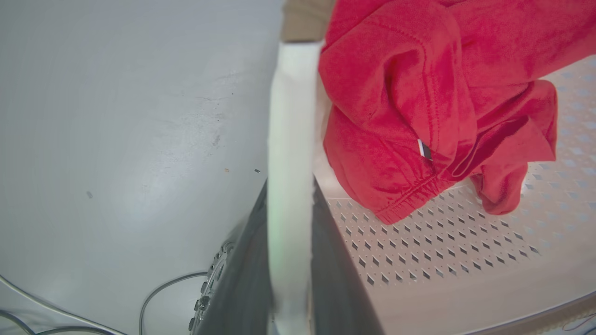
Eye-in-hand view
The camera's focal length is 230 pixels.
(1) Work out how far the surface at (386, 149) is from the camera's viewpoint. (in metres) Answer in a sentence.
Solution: In this image, the depth of the surface at (386, 149) is roughly 0.21 m.
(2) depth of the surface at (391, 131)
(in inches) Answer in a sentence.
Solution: The surface at (391, 131) has a depth from the camera of 8 in.
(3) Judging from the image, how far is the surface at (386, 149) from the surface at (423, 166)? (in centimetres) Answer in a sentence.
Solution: From the surface at (386, 149) to the surface at (423, 166) it is 4 cm.
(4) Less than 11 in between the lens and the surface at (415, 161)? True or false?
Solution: True.
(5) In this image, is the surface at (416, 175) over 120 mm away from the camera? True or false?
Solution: True.
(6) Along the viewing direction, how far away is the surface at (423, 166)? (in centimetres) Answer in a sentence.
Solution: The camera is separated from the surface at (423, 166) by 21 cm.
